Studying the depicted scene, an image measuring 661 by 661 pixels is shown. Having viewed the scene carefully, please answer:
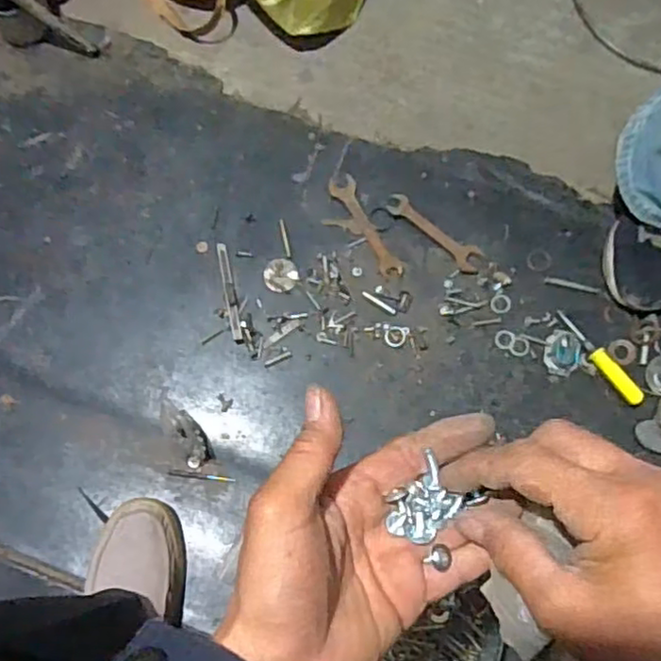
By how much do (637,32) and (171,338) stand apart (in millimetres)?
647

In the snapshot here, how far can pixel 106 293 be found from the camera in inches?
28.42

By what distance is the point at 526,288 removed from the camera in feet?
2.473

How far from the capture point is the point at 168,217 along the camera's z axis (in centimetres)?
75.5

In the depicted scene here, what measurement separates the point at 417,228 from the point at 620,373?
0.878ft

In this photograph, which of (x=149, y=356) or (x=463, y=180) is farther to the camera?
(x=463, y=180)

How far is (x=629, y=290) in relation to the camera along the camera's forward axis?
72.9cm

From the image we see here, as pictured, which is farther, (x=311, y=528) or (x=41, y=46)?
(x=41, y=46)

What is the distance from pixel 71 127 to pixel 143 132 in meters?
0.086

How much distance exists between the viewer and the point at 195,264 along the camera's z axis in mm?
737

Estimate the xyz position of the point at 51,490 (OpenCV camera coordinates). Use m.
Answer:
(-0.298, 0.171, 0.650)

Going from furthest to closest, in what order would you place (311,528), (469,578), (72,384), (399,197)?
(399,197) > (72,384) > (469,578) > (311,528)

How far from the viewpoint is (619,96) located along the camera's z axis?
827 millimetres

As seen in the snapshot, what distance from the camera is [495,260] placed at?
0.762 m

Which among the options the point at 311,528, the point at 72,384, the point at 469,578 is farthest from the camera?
the point at 72,384

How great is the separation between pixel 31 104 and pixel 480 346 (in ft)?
1.934

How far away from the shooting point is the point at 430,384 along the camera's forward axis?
2.355ft

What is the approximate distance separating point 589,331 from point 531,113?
0.885 ft

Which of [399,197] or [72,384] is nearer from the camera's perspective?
[72,384]

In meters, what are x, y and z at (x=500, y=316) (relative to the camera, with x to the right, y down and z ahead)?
(0.184, -0.010, 0.741)

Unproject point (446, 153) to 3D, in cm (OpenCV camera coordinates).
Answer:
(13.1, -19.8, 80.5)

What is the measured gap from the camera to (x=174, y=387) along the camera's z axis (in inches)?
27.24

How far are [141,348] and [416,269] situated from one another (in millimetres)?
316
